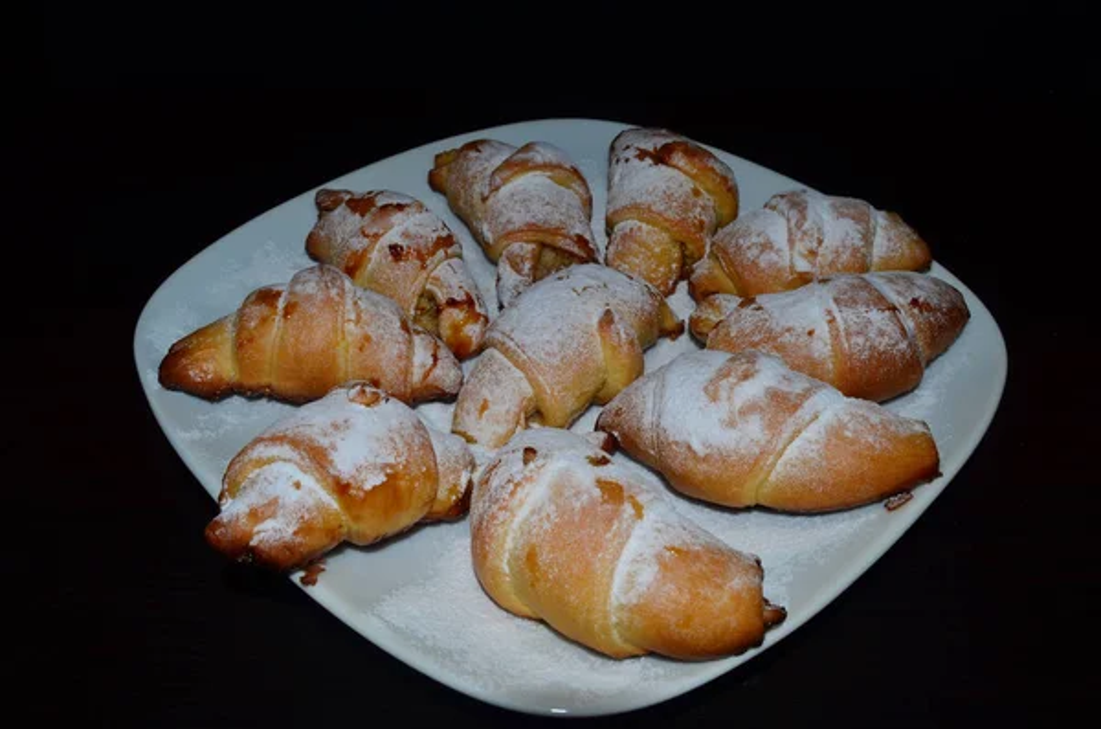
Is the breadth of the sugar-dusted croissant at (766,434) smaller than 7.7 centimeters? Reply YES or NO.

YES

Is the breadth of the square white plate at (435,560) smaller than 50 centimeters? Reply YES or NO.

YES

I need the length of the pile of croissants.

25.7 centimeters

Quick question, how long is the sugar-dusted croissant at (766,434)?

10.3 centimeters

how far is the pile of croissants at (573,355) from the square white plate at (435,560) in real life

8.1 centimeters

